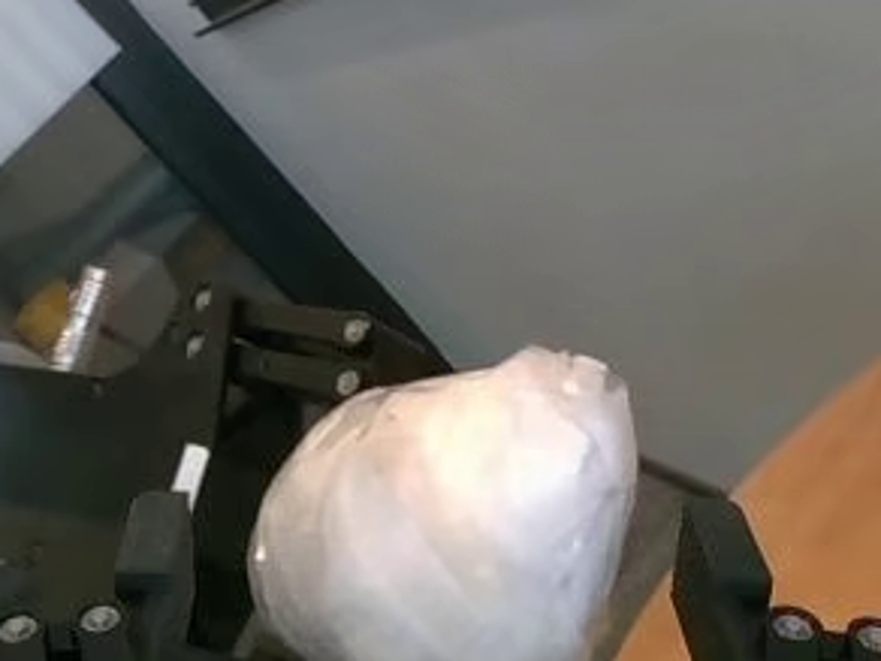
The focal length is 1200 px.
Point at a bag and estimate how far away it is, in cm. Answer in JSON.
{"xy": [448, 541], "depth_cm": 14.2}
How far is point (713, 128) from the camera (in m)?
0.97
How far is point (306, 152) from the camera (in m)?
2.18
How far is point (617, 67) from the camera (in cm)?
101.7
